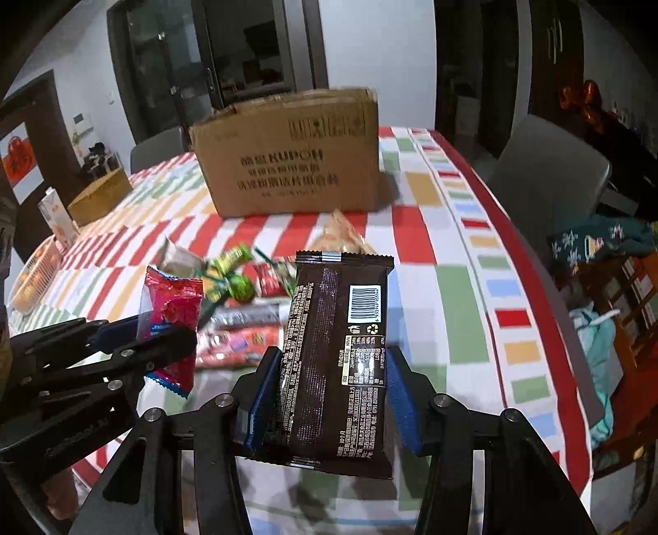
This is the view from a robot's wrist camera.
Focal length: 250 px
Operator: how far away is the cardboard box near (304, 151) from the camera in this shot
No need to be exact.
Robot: around 0.25 meters
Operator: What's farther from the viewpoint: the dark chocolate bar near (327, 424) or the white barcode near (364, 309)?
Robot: the white barcode
